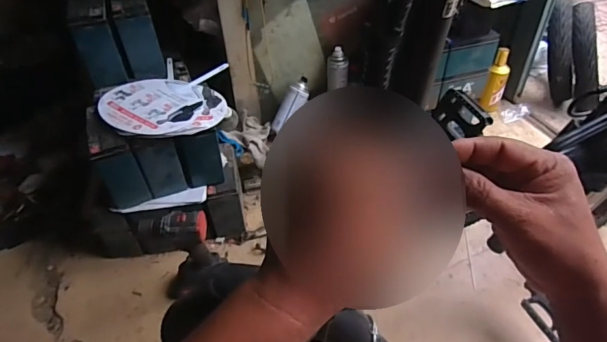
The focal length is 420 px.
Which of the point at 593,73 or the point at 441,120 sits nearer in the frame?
the point at 441,120

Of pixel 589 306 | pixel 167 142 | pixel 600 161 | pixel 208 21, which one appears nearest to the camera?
pixel 589 306

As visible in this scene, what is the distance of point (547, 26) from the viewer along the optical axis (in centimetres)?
130.5

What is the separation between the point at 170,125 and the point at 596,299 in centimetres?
77.1

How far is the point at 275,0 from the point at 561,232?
880mm

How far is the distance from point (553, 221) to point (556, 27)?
1299 mm

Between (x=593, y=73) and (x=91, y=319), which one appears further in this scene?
(x=593, y=73)

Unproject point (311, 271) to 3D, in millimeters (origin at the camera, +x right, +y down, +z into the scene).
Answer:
(5, 61, 261)

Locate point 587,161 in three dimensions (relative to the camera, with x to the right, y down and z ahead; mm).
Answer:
(460, -15, 656)

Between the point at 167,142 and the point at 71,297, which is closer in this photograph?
the point at 167,142

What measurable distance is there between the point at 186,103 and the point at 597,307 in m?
0.829

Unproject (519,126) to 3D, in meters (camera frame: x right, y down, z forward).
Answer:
(0.739, -0.152, 1.391)

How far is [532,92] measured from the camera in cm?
156.8

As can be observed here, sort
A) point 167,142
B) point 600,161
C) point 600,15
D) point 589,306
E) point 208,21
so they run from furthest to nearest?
point 600,15, point 208,21, point 167,142, point 600,161, point 589,306

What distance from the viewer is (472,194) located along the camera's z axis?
1.009 feet

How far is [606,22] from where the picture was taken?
2.213m

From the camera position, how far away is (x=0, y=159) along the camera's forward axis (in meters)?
1.254

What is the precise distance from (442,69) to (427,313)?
593mm

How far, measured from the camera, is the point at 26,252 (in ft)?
3.533

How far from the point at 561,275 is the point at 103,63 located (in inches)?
38.66

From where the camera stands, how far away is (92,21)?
88.9cm

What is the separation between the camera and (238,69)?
42.59 inches

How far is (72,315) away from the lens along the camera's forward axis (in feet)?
3.158
